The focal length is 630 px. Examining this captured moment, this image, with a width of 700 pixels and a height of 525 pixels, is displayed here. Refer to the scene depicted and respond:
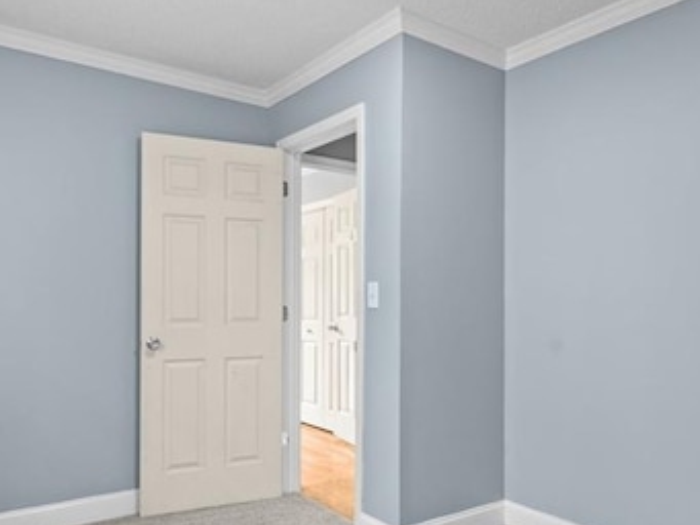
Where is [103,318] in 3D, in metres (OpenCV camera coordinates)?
(-1.32, 0.31, 3.43)

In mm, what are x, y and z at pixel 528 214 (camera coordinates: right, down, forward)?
(910, -238, 3199)

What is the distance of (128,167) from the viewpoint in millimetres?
3566

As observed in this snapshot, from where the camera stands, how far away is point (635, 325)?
2674 mm

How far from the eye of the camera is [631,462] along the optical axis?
2638 mm

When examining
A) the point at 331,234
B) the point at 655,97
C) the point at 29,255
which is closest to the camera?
the point at 655,97

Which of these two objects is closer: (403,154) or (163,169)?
(403,154)

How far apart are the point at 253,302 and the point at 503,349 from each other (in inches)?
58.2

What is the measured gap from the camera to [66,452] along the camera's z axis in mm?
3261

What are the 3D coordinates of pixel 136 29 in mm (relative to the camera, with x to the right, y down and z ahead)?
(-1026, -1113, 3204)

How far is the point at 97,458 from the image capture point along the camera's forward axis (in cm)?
335

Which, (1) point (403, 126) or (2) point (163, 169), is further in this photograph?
(2) point (163, 169)

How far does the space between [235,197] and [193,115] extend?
0.55m

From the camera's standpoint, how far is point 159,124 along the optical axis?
3698 millimetres

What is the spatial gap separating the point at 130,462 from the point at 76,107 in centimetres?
191

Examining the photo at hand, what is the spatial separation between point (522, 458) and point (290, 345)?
1535 mm

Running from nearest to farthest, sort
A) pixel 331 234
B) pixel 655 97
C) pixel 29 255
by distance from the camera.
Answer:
1. pixel 655 97
2. pixel 29 255
3. pixel 331 234

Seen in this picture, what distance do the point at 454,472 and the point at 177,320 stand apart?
5.62ft

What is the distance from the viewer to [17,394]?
3.15m

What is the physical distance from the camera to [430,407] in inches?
117

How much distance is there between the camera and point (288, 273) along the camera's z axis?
3932 millimetres

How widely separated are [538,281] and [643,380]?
71 cm
